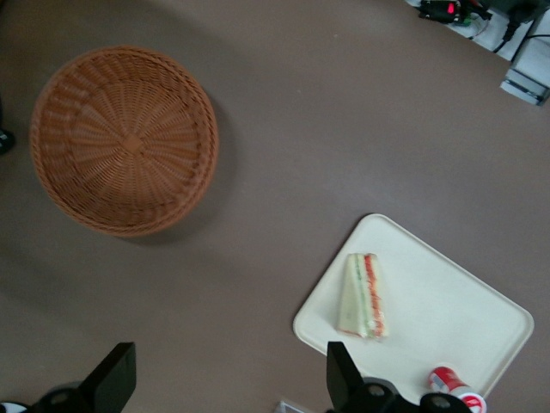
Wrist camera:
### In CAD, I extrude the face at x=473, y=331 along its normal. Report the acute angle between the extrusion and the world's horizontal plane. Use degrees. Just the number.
90

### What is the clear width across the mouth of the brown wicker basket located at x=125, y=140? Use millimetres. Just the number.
272

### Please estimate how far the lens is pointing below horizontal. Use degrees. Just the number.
87

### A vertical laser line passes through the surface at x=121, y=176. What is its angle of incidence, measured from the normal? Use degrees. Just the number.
2

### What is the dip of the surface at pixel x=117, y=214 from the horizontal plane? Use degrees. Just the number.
50

